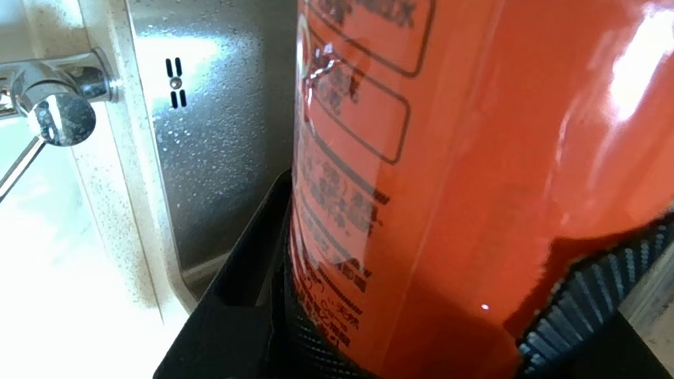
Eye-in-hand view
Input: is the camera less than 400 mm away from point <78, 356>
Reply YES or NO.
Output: NO.
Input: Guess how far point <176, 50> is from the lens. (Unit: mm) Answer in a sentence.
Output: The image puts point <176, 50> at a depth of 380 mm.
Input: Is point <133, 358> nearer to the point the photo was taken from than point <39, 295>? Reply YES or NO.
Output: NO.
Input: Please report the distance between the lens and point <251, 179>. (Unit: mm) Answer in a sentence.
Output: The camera depth at point <251, 179> is 495 mm.
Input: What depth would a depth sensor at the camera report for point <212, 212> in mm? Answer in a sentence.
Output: In this image, the depth of point <212, 212> is roughly 483 mm.
